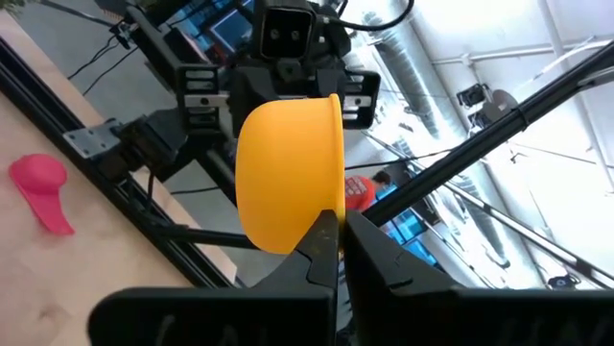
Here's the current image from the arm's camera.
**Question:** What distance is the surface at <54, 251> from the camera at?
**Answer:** The distance from the camera to the surface at <54, 251> is 39.1 cm.

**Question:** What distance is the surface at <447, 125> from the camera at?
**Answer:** The distance from the camera to the surface at <447, 125> is 409.5 cm.

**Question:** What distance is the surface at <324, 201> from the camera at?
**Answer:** The distance from the camera to the surface at <324, 201> is 11.2 cm.

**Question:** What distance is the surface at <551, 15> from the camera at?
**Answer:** The distance from the camera to the surface at <551, 15> is 226.7 cm.

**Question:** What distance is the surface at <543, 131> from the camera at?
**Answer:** The distance from the camera to the surface at <543, 131> is 308.9 cm.

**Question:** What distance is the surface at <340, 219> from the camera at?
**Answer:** The distance from the camera to the surface at <340, 219> is 10.2 cm.

